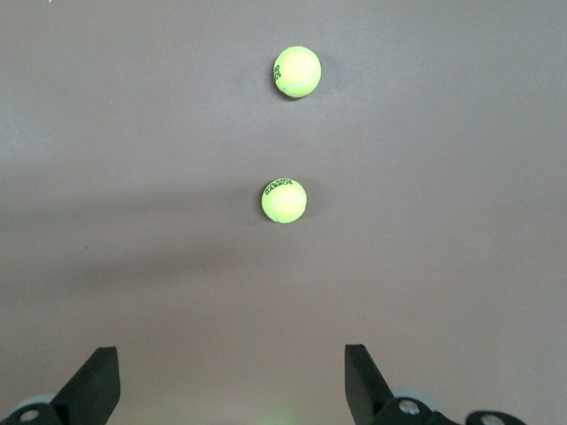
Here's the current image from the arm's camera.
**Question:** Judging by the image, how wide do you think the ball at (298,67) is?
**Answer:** Roughly 65 millimetres.

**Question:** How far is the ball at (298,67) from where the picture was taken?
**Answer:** Looks like 525 millimetres.

